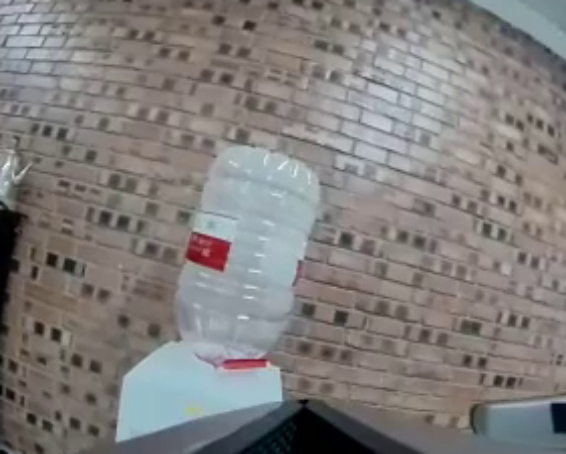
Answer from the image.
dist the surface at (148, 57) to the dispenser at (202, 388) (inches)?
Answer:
42.0 inches
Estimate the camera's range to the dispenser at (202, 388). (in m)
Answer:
0.497 metres
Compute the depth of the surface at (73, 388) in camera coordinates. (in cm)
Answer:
84.9 centimetres
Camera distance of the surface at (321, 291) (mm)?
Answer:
915 millimetres
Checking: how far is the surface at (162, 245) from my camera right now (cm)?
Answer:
91.5 centimetres
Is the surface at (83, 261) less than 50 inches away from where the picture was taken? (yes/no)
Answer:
yes
